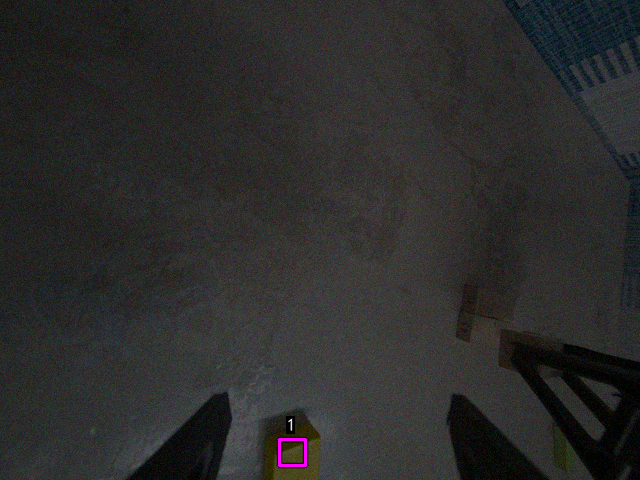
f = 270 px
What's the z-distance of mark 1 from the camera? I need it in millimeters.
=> ~155 millimeters.
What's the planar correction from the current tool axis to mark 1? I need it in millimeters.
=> 26 millimeters left; 88 millimeters down.
